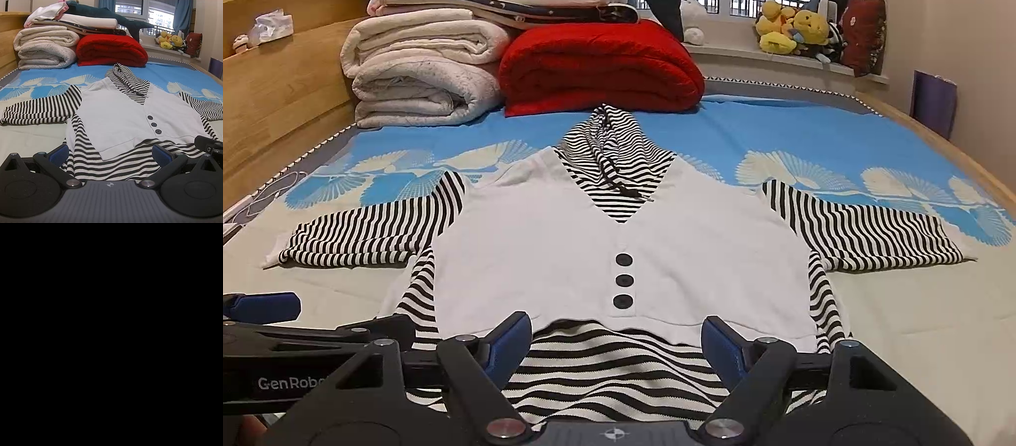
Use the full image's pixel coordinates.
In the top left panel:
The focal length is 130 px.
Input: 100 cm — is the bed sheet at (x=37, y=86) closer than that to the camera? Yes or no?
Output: Yes.
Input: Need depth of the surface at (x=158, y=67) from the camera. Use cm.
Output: Its depth is about 103.7 cm.
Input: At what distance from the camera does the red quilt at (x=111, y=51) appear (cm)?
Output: That's 89.9 cm.
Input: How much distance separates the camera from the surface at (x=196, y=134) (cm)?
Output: Approximately 36.5 cm.
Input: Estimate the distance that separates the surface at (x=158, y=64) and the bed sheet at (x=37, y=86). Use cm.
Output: The distance is about 104.0 cm.
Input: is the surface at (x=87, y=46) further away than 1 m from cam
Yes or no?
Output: No.
